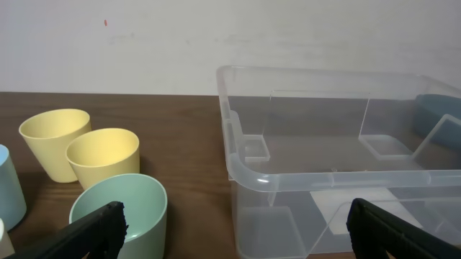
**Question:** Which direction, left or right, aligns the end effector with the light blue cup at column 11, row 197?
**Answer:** left

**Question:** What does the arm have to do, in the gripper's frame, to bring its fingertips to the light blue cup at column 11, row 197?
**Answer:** 232 mm left / 100 mm down / 117 mm forward

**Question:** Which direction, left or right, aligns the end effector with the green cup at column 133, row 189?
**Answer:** left

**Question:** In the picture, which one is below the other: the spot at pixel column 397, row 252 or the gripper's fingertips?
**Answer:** the spot at pixel column 397, row 252

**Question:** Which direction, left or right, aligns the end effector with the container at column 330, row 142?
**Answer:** right

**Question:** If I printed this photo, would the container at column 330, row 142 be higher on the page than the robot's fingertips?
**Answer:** yes

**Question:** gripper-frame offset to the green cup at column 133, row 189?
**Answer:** 103 mm left / 92 mm down / 122 mm forward

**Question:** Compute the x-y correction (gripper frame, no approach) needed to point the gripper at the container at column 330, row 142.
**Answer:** 186 mm right / 144 mm down

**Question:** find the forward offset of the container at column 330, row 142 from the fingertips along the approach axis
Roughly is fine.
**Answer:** 316 mm

